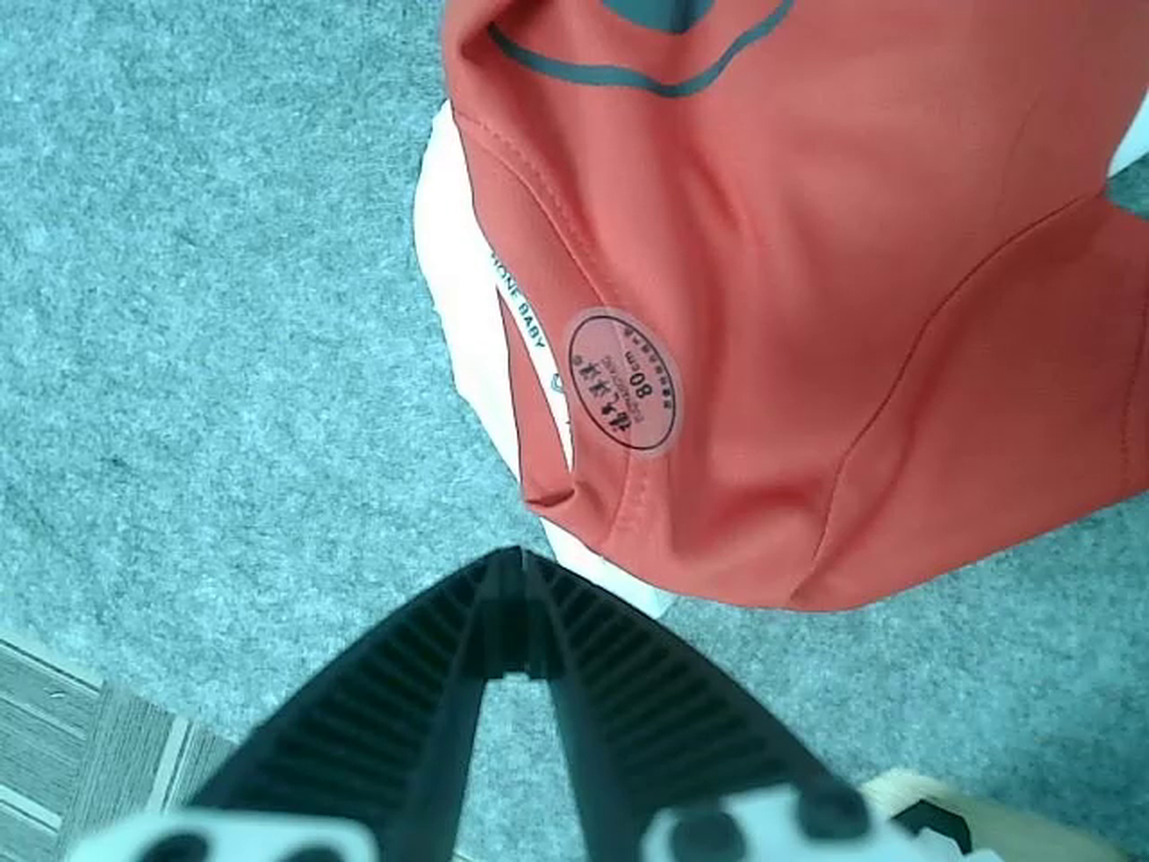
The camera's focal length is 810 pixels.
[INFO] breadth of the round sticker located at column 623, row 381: 2.2cm
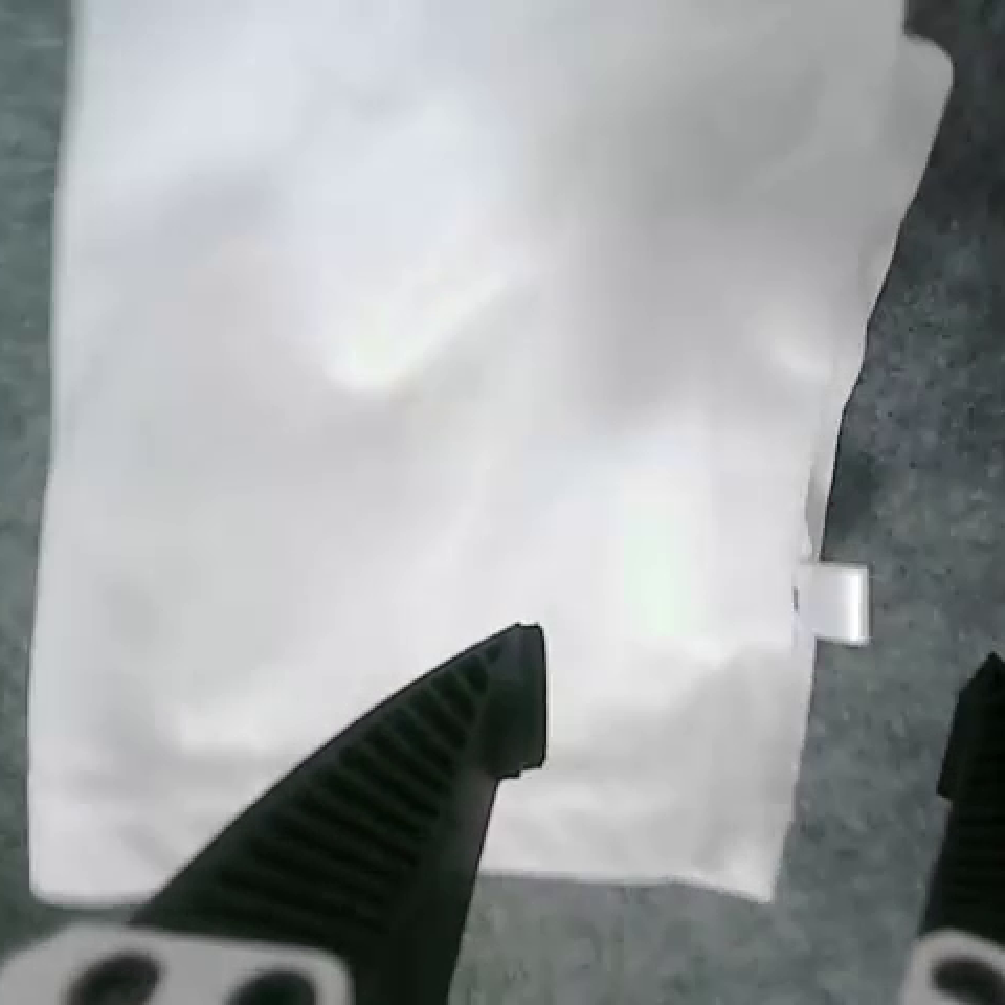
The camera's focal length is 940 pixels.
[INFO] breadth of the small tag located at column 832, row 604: 1.4cm
